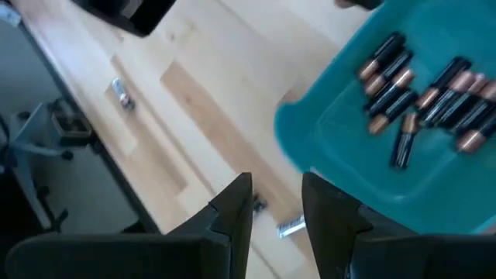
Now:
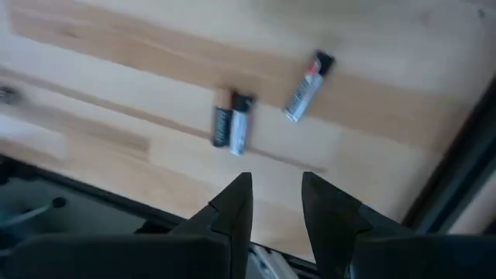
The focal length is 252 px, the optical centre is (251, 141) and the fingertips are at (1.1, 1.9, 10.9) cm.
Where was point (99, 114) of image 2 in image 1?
[168, 147]
